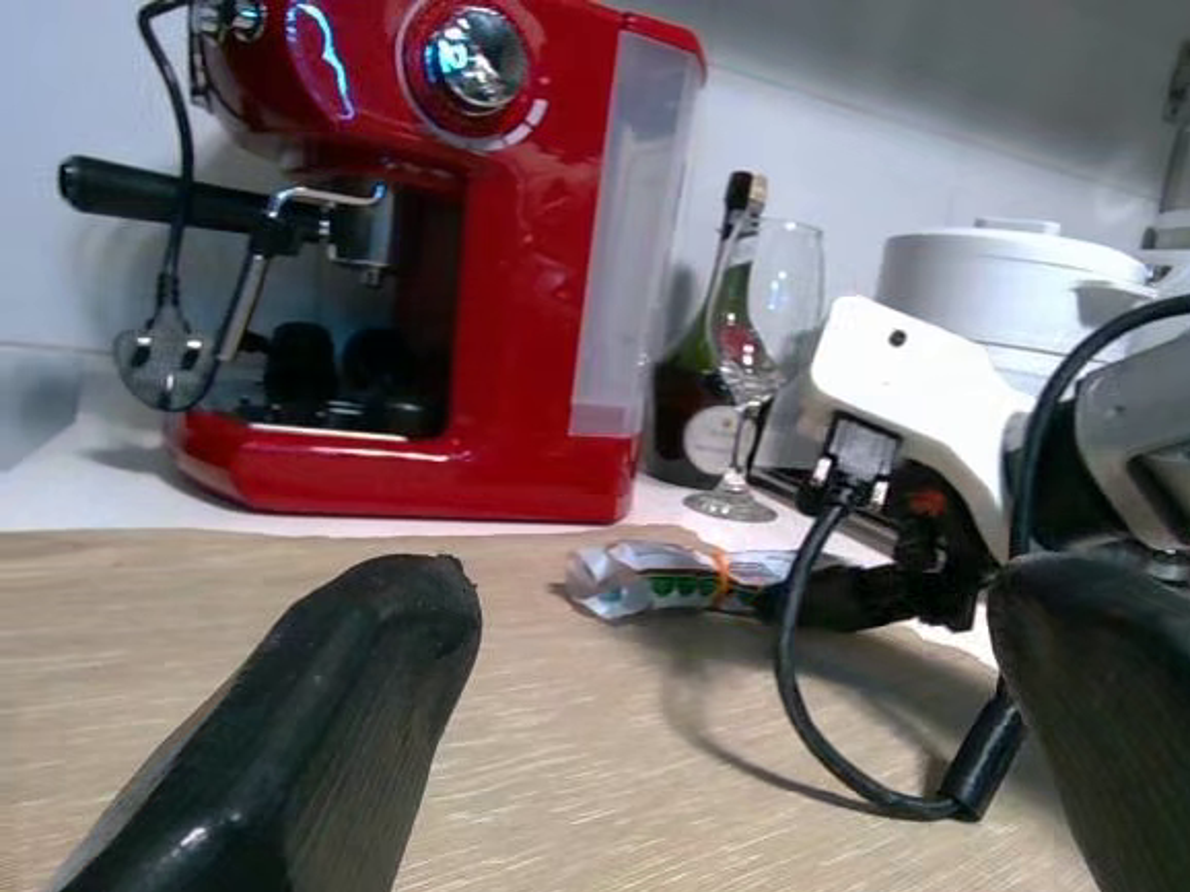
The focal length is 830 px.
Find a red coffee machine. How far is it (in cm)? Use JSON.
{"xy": [482, 155], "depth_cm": 41.2}
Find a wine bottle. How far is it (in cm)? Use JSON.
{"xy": [692, 433], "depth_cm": 62.6}
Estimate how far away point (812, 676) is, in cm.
31.4
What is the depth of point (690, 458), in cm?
63.2
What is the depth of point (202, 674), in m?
0.24
